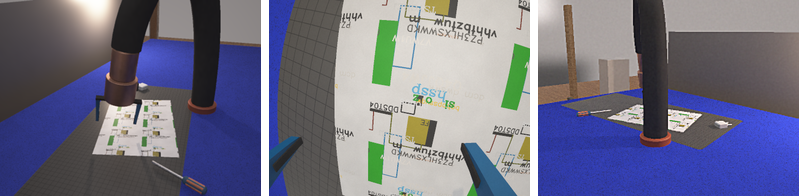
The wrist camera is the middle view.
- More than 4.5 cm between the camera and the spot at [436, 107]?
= Yes.
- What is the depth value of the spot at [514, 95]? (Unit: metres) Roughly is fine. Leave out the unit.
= 0.09
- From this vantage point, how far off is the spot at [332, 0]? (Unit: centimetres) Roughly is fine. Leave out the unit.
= 11
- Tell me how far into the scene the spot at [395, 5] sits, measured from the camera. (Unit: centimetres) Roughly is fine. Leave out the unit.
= 10
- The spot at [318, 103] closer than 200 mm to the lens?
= Yes.
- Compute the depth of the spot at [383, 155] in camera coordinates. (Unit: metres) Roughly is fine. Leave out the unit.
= 0.13
